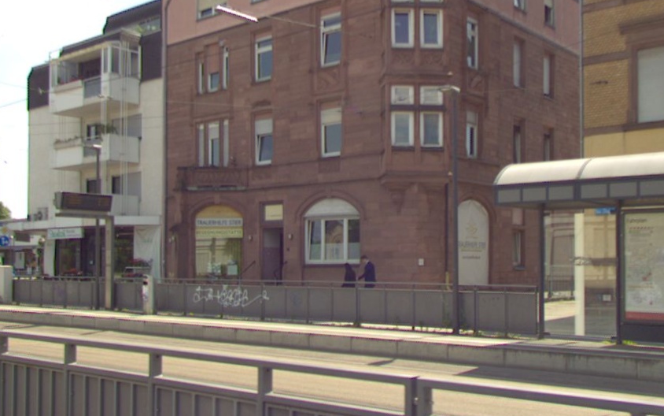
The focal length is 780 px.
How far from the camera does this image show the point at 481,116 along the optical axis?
31305mm

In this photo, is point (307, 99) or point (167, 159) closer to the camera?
point (307, 99)

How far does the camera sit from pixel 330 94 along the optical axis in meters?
30.1

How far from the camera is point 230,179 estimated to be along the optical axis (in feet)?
108

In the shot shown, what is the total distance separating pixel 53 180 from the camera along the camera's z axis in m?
42.5

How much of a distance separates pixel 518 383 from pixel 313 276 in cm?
1947

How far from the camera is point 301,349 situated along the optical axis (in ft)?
48.2

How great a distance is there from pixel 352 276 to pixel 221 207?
9.35m

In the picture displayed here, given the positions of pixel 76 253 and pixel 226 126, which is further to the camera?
pixel 76 253

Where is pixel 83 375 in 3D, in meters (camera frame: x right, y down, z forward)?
(-3.98, 2.59, 12.31)

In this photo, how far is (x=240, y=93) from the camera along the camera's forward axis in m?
33.5

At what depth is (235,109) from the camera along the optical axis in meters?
33.6

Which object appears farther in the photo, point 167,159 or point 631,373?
point 167,159

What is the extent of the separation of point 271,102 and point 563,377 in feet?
74.1

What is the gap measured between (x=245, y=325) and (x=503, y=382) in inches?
353

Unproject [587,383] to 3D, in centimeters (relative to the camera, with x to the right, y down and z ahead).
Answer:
(358, 240, 1110)

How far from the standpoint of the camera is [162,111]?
1446 inches

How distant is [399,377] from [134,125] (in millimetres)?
29125

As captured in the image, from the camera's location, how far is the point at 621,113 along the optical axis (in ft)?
76.5

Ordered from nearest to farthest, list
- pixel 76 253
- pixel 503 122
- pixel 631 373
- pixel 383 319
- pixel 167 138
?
pixel 631 373, pixel 383 319, pixel 503 122, pixel 167 138, pixel 76 253

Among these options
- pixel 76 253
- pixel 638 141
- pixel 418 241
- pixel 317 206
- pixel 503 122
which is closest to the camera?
pixel 638 141

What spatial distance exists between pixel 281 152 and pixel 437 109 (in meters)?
7.09

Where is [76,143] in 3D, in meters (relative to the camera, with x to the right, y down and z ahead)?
(-13.51, -3.29, 41.16)
